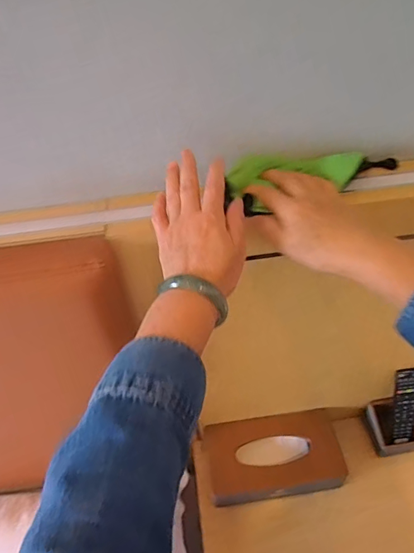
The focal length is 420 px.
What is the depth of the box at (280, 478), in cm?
78.7
